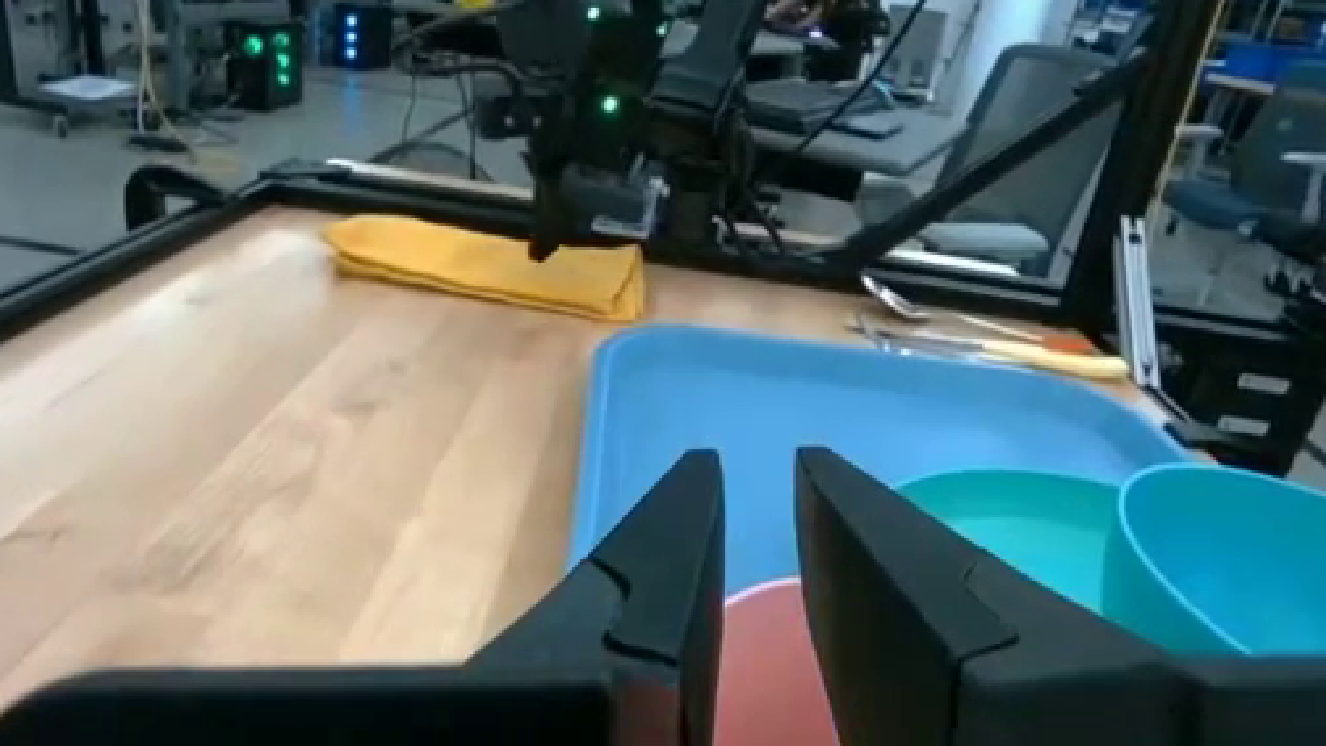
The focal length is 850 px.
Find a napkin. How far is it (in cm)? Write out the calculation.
Location: (455, 261)
Endpoints: (332, 247), (645, 287)
Size in the image = √((645 - 332)² + (287 - 247)²) = 316 px
Actual size ≈ 23.4 cm
Distance from the camera = focal length × actual size / size in the image = 850 × 23.4 / 316 = 62.9 cm
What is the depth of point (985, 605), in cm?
6.5
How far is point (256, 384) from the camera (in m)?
0.456
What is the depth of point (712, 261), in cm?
74.6
